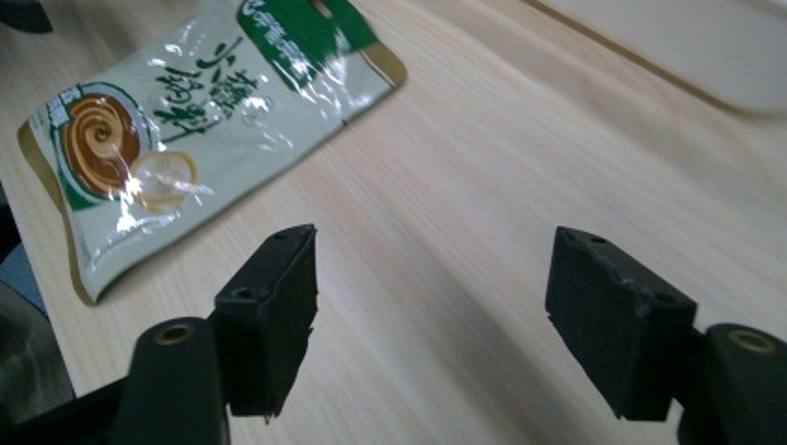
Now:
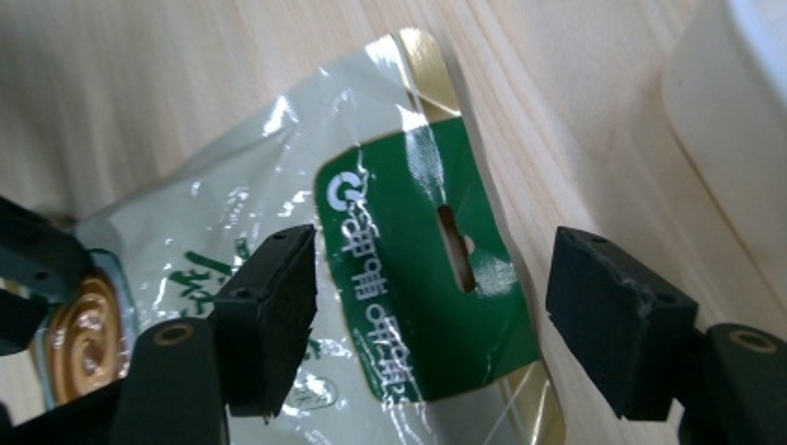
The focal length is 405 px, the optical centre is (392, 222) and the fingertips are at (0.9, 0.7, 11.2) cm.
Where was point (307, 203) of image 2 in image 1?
[232, 23]
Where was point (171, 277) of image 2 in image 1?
[157, 79]
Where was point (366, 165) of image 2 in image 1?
out of view
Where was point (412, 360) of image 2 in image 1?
[308, 56]
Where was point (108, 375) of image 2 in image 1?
[118, 138]
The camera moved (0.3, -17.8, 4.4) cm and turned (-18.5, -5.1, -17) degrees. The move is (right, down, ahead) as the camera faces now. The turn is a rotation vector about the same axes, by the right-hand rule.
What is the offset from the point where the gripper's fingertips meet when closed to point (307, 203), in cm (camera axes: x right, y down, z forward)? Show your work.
Same point in image 1: (232, 23)
Lens distortion: small
Corrected for the turn = (232, 23) rotated by (18.5, 5.1, 17) degrees = (337, -215)
Parallax in y = -215 - 203 = -418 px
Pixels from centre = -215 - 222 = -437 px
Depth = (focal length * move down - pixels from centre * move ahead) / parallax = (405 * (-17.8) - (-437) * 4.4) / (-418) = (-7209 - (-1922.8)) / (-418) = -5286.2 / (-418) = 12.6 cm
Right of the camera = (x - centre x) * depth / focal length = (307 - 392) * 12.6 / 405 = -2.6 cm
Down from the camera = (y - centre y) * depth / focal length = (203 - 222) * 12.6 / 405 = -0.6 cm
From the fingertips = (right, down, depth) - fingertips = (-2.6, -0.6, 12.6) - (0.9, 0.7, 11.2) = (-3.5, -1.3, 1.4) cm
Between the fingers? no
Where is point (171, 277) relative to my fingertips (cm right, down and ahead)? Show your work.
Same point in image 1: (157, 79)
Lens distortion: small
Corrected for the turn = (157, 79) rotated by (18.5, 5.1, 17) degrees = (238, -155)
Parallax in y = -155 - 277 = -432 px
Pixels from centre = -155 - 222 = -377 px
Depth = (focal length * move down - pixels from centre * move ahead) / parallax = (405 * (-17.8) - (-377) * 4.4) / (-432) = (-7209 - (-1658.8)) / (-432) = -5550.2 / (-432) = 12.8 cm
Right of the camera = (x - centre x) * depth / focal length = (171 - 392) * 12.8 / 405 = -7.0 cm
Down from the camera = (y - centre y) * depth / focal length = (277 - 222) * 12.8 / 405 = 1.7 cm
From the fingertips = (right, down, depth) - fingertips = (-7.0, 1.7, 12.8) - (0.9, 0.7, 11.2) = (-7.9, 1.0, 1.6) cm
Between the fingers? no
